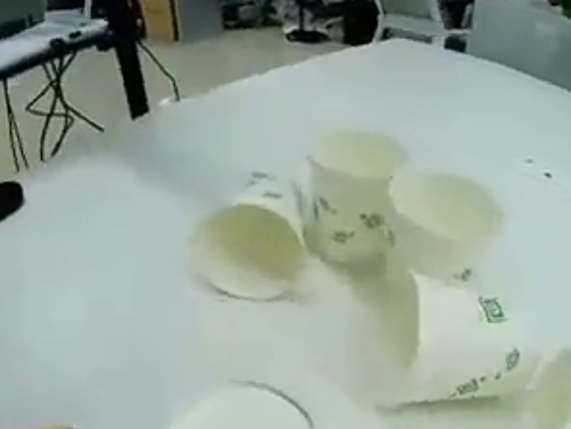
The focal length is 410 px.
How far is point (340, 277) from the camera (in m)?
0.29
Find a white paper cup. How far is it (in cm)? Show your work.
Position in the image: (247, 250)
Opposite edges: (224, 209), (295, 280)
Size in the image = √((295 - 224)² + (280 - 209)²) = 100 px
Actual size ≈ 6.8 cm
Distance = focal length × actual size / size in the image = 410 × 6.8 / 100 = 27.9 cm
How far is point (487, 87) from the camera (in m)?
0.64
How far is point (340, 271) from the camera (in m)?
0.29
